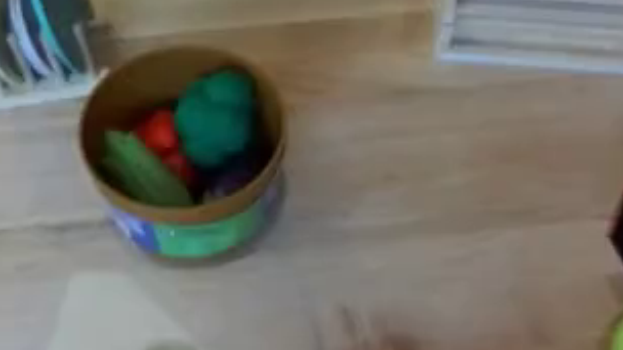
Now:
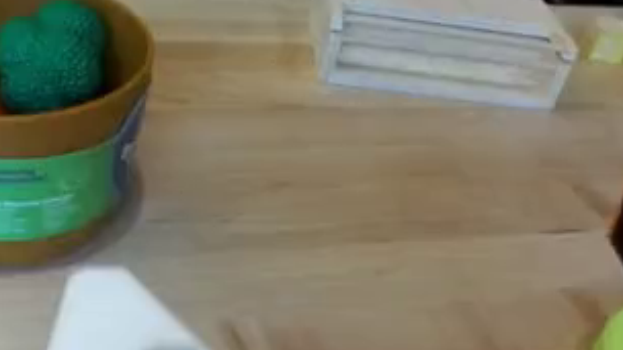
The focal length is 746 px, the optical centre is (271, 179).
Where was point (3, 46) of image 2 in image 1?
[183, 121]
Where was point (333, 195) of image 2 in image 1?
[432, 186]
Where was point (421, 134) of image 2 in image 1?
[518, 113]
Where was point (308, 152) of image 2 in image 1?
[417, 141]
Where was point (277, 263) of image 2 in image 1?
[383, 253]
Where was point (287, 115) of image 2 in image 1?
[403, 100]
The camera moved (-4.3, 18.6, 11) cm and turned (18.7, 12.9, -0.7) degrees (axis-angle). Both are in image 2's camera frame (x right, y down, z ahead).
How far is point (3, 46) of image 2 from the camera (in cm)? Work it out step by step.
Same point in image 1: (183, 121)
Lens distortion: small
With the camera's turn undone = (183, 121) rotated by (-18.7, -12.9, 0.7) degrees = (-3, 371)
Disparity in y = 371 - 46 = 325 px
Pixels from centre = 371 - 179 = 192 px
Depth = (focal length × move down - pixels from centre × move ahead) / disparity = (746 × 18.6 - 192 × 11) / 325 = (13875.6 - 2112) / 325 = 11763.6 / 325 = 36.2 cm
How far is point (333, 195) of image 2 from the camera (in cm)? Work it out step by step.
Same point in image 1: (432, 186)
Lens distortion: small
With the camera's turn undone = (432, 186) rotated by (-18.7, -12.9, 0.7) degrees = (263, 438)
Disparity in y = 438 - 195 = 243 px
Pixels from centre = 438 - 179 = 259 px
Depth = (focal length × move down - pixels from centre × move ahead) / disparity = (746 × 18.6 - 259 × 11) / 243 = (13875.6 - 2849) / 243 = 11026.6 / 243 = 45.4 cm
